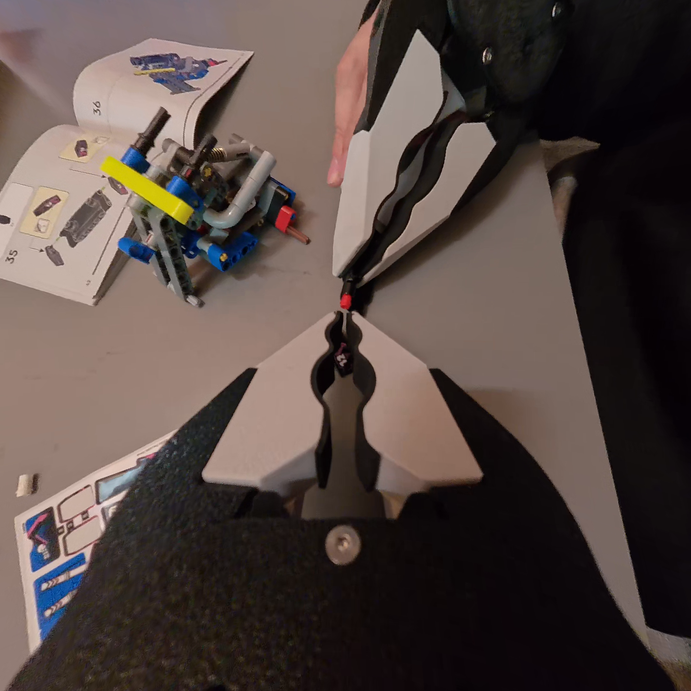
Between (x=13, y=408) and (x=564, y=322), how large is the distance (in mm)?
313

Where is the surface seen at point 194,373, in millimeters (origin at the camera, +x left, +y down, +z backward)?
(86, 16, -164)

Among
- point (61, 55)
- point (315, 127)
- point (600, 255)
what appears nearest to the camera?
point (600, 255)

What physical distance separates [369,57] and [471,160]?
0.067 metres

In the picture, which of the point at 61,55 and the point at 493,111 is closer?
the point at 493,111

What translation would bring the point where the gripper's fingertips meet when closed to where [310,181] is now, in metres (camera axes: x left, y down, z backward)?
(0.025, -0.104, -0.056)

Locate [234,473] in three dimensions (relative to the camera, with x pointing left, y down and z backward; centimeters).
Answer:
(2.5, 2.9, -6.5)

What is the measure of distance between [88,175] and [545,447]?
326mm

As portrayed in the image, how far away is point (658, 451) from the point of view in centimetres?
14.4

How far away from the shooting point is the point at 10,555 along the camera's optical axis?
0.137 meters

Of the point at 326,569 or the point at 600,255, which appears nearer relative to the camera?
the point at 326,569

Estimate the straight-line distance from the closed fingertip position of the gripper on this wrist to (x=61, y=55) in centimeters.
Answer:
39.4

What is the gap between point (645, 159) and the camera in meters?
0.196

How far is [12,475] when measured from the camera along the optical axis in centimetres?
14.9

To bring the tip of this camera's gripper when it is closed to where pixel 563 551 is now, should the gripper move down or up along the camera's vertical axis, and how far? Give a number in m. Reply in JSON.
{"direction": "down", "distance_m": 0.052}

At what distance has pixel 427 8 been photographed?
0.115 m

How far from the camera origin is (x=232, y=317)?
0.574 ft

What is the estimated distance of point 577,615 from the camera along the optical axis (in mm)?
43

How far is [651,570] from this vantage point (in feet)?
0.455

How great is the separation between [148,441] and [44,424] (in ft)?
0.200

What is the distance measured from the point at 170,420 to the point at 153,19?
0.402 m

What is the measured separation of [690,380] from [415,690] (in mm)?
193

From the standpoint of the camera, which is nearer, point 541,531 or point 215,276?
point 541,531

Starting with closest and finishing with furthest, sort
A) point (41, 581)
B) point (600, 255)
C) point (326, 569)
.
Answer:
point (326, 569) → point (41, 581) → point (600, 255)

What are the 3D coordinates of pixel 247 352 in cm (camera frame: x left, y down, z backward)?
(5.7, 0.4, -16.7)

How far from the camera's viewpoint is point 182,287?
0.547 ft

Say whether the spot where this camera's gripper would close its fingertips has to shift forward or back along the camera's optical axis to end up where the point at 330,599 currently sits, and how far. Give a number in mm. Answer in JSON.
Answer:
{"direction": "back", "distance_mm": 109}
